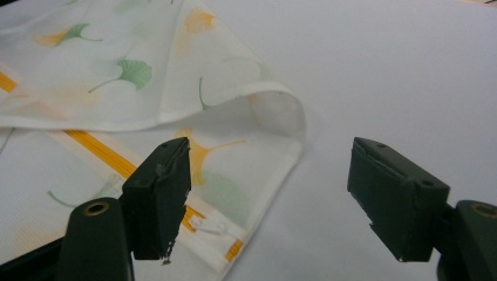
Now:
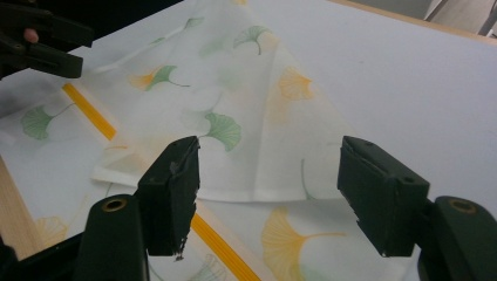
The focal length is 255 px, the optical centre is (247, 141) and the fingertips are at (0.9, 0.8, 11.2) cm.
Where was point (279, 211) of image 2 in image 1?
[184, 131]
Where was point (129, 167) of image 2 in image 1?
[33, 113]
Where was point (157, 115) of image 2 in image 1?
[66, 67]
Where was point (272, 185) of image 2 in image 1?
[174, 106]
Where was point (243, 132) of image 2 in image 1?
[153, 71]
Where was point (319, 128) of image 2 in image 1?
[218, 51]
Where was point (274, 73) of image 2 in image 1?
[182, 14]
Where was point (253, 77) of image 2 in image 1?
[166, 25]
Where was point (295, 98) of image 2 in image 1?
[199, 31]
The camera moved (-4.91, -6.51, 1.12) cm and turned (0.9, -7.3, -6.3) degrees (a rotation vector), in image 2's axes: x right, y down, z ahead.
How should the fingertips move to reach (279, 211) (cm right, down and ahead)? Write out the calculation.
Match in image 1: (184, 131)
Lens distortion: small
Without the rotation = (184, 131) rotated by (-0.9, 7.3, 6.3) degrees = (219, 130)
Parallax in y = 130 - 211 = -81 px
Pixels from centre = 130 - 141 = -11 px
Depth = (focal length × move down - pixels from centre × move ahead) / parallax = (255 × (-6.51) - (-11) × 1.12) / (-81) = (-1660.05 - (-12.32)) / (-81) = -1647.73 / (-81) = 20.3 cm
Right of the camera = (x - centre x) × depth / focal length = (279 - 247) × 20.3 / 255 = 2.5 cm
Down from the camera = (y - centre y) × depth / focal length = (211 - 141) × 20.3 / 255 = 5.6 cm
Offset = (right, down, depth) - fingertips = (2.5, 5.6, 20.3) - (0.9, 0.8, 11.2) = (1.6, 4.8, 9.1) cm
Between the fingers? no
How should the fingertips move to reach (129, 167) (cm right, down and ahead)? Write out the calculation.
Match in image 1: (33, 113)
Lens distortion: small
Without the rotation = (33, 113) rotated by (-0.9, 7.3, 6.3) degrees = (87, 100)
Parallax in y = 100 - 167 = -67 px
Pixels from centre = 100 - 141 = -41 px
Depth = (focal length × move down - pixels from centre × move ahead) / parallax = (255 × (-6.51) - (-41) × 1.12) / (-67) = (-1660.05 - (-45.92)) / (-67) = -1614.13 / (-67) = 24.1 cm
Right of the camera = (x - centre x) × depth / focal length = (129 - 247) × 24.1 / 255 = -11.2 cm
Down from the camera = (y - centre y) × depth / focal length = (167 - 141) × 24.1 / 255 = 2.5 cm
Offset = (right, down, depth) - fingertips = (-11.2, 2.5, 24.1) - (0.9, 0.8, 11.2) = (-12.1, 1.7, 12.9) cm
Between the fingers? no
